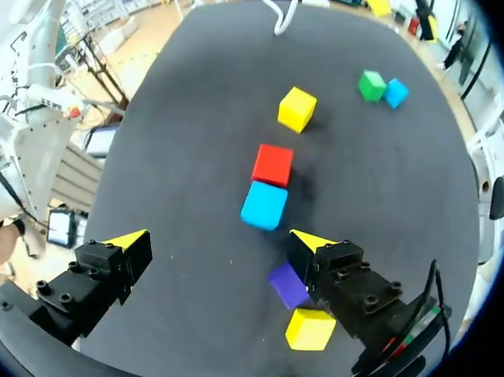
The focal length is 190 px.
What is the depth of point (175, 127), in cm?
22.3
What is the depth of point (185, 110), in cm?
23.3
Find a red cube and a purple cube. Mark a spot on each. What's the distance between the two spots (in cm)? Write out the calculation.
Red cube: pixel (273, 163), depth ≈ 15.4 cm
Purple cube: pixel (287, 284), depth ≈ 11.2 cm
Gap in the image plane ≈ 8.7 cm
Depth gap = 15.4 - 11.2 = 4.2 cm
Total distance = sqrt(gap in the image plane^2 + depth gap^2) = sqrt(8.7^2 + 4.2^2) = 9.7 cm
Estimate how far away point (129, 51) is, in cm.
189.9
